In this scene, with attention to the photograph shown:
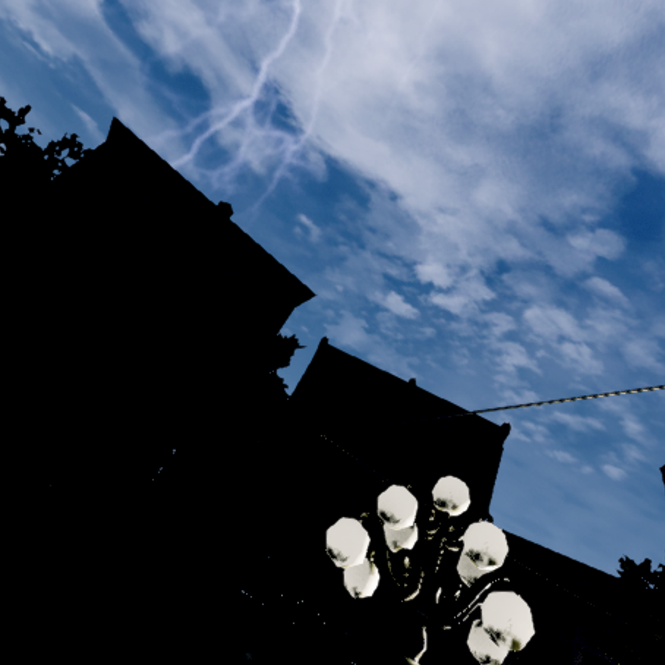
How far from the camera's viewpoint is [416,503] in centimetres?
305

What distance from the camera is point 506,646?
7.94 feet

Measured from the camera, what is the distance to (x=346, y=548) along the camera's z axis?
8.90 ft

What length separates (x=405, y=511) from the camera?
295 centimetres

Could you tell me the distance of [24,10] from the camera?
75769 mm
